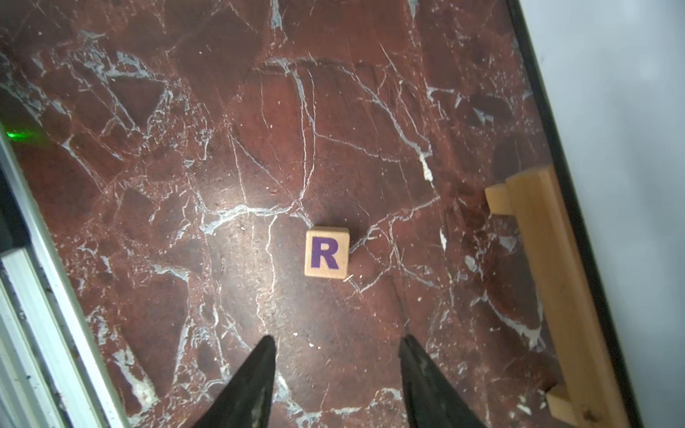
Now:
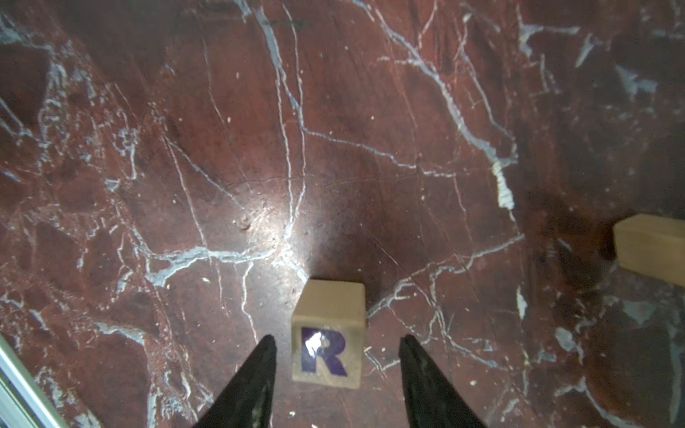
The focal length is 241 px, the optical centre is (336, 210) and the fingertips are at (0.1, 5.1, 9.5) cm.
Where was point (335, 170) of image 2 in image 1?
[332, 157]
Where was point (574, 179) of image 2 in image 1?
[462, 164]
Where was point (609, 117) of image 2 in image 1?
[474, 133]
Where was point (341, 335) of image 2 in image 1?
[335, 240]
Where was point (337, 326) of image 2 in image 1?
[333, 235]
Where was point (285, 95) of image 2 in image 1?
[305, 114]
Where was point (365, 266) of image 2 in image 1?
[349, 217]
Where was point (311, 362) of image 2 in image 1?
[317, 260]
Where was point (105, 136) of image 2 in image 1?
[190, 133]
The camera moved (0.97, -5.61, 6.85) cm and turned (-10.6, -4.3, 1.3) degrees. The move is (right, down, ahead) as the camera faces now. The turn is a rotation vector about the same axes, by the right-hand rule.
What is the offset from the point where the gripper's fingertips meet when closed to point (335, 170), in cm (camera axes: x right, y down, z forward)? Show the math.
Match in image 1: (332, 157)
Lens distortion: small
With the camera's turn undone = (332, 157) rotated by (10.6, 4.3, -1.3) degrees = (349, 107)
Shift in y = 107 - 170 = -63 px
Pixels from centre = 107 - 210 = -103 px
Depth = (focal length · move down - pixels from centre · move ahead) / shift = (241 · (-5.61) - (-103) · 6.85) / (-63) = (-1352.01 - (-705.55)) / (-63) = -646.46 / (-63) = 10.3 cm
Right of the camera = (x - centre x) · depth / focal length = (335 - 336) · 10.3 / 241 = 0.0 cm
Down from the camera = (y - centre y) · depth / focal length = (170 - 210) · 10.3 / 241 = -1.7 cm
From the fingertips = (right, down, depth) - fingertips = (0.0, -1.7, 10.3) - (0.1, 5.1, 9.5) = (-0.1, -6.8, 0.8) cm
Between the fingers? no
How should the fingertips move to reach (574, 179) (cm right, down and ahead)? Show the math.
Match in image 1: (462, 164)
Lens distortion: small
With the camera's turn undone = (462, 164) rotated by (10.6, 4.3, -1.3) degrees = (493, 109)
Shift in x = 493 - 574 = -81 px
Pixels from centre = 493 - 336 = 157 px
Depth = (focal length · move right - pixels from centre · move ahead) / shift = (241 · 0.97 - 157 · 6.85) / (-81) = (233.77 - 1075.45) / (-81) = -841.68 / (-81) = 10.4 cm
Right of the camera = (x - centre x) · depth / focal length = (574 - 336) · 10.4 / 241 = 10.3 cm
Down from the camera = (y - centre y) · depth / focal length = (179 - 210) · 10.4 / 241 = -1.3 cm
From the fingertips = (right, down, depth) - fingertips = (10.3, -1.3, 10.4) - (0.1, 5.1, 9.5) = (10.2, -6.4, 0.9) cm
Between the fingers? no
